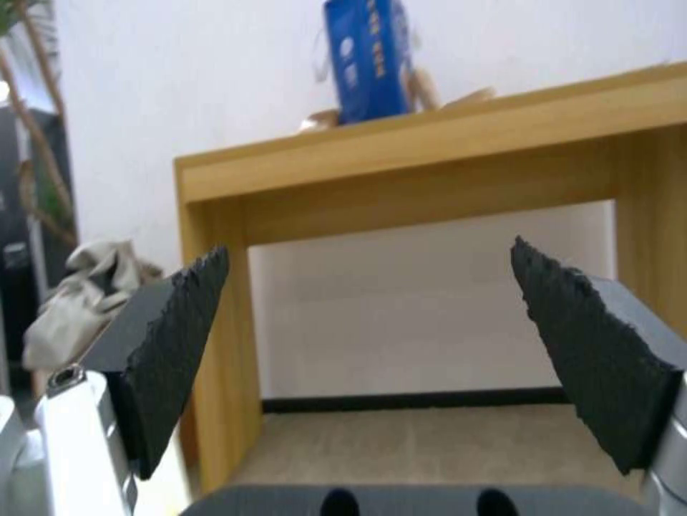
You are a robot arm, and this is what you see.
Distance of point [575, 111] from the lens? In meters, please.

Around 0.919 meters.

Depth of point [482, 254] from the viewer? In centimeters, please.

Around 138.1 centimeters.

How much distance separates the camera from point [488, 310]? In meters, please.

Around 1.385 meters.

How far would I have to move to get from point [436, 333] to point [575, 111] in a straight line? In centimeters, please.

Around 75.8 centimeters.

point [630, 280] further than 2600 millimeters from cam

Nope.

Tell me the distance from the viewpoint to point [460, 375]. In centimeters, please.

Around 140.6 centimeters.

